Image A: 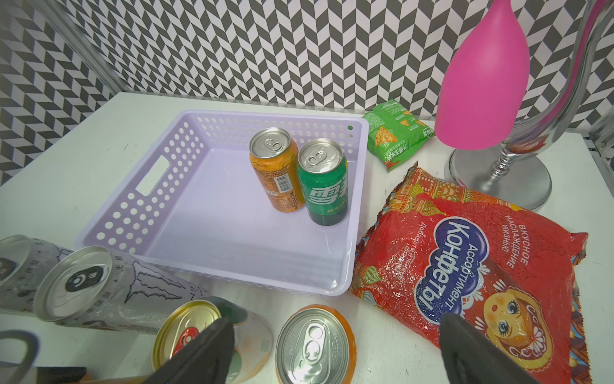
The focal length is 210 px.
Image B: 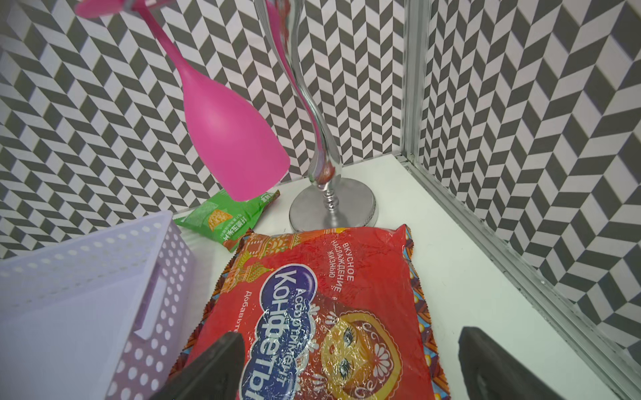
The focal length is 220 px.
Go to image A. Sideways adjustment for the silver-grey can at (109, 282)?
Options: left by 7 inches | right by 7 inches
left by 7 inches
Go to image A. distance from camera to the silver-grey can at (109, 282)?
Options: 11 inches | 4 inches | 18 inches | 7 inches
7 inches
